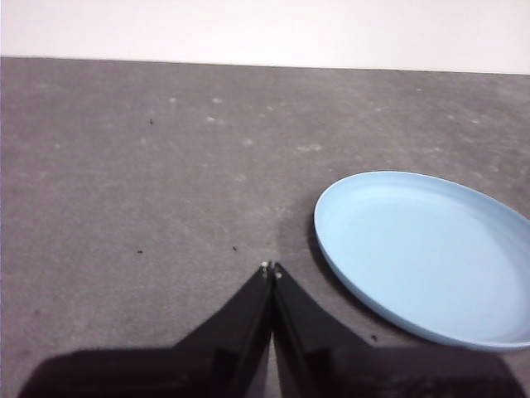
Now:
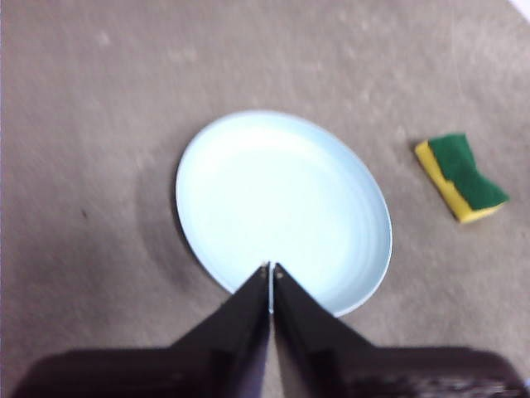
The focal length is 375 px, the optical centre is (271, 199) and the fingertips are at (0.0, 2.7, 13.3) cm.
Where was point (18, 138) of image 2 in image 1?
[184, 198]
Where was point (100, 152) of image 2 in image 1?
[247, 208]
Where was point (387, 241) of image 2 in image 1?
out of view
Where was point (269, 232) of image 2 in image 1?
[416, 272]
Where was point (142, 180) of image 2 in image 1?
[283, 227]
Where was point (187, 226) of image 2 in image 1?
[328, 256]
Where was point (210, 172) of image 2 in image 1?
[344, 219]
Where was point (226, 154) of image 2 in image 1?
[357, 206]
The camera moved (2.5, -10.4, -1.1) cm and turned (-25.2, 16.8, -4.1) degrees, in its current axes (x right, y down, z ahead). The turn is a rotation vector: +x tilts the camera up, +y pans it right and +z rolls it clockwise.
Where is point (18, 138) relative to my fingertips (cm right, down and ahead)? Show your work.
Match in image 1: (184, 198)
Lens distortion: small
Corrected for the turn = (184, 198) rotated by (25.2, -16.8, 4.1) degrees = (42, -6)
Shift in y = -6 - 138 = -144 px
Pixels from centre = -6 - 199 = -205 px
Depth = (focal length * move down - pixels from centre * move ahead) / shift = (375 * (-10.4) - (-205) * (-1.1)) / (-144) = (-3900 - 225.5) / (-144) = -4125.5 / (-144) = 28.6 cm
Right of the camera ~ -19.1 cm
Down from the camera ~ -4.7 cm
From the fingertips = (right, down, depth) - fingertips = (-19.1, -4.7, 28.6) - (0.0, 2.7, 13.3) = (-19.1, -7.4, 15.3) cm
Between the fingers? no
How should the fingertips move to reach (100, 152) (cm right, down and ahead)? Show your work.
Match in image 1: (247, 208)
Lens distortion: small
Corrected for the turn = (247, 208) rotated by (25.2, -16.8, 4.1) degrees = (127, 20)
Shift in y = 20 - 152 = -132 px
Pixels from centre = 20 - 199 = -179 px
Depth = (focal length * move down - pixels from centre * move ahead) / shift = (375 * (-10.4) - (-179) * (-1.1)) / (-132) = (-3900 - 196.9) / (-132) = -4096.9 / (-132) = 31.0 cm
Right of the camera = (x - centre x) * depth / focal length = (100 - 271) * 31.0 / 375 = -14.1 cm
Down from the camera = (y - centre y) * depth / focal length = (152 - 199) * 31.0 / 375 = -3.9 cm
From the fingertips = (right, down, depth) - fingertips = (-14.1, -3.9, 31.0) - (0.0, 2.7, 13.3) = (-14.1, -6.6, 17.7) cm
Between the fingers? no
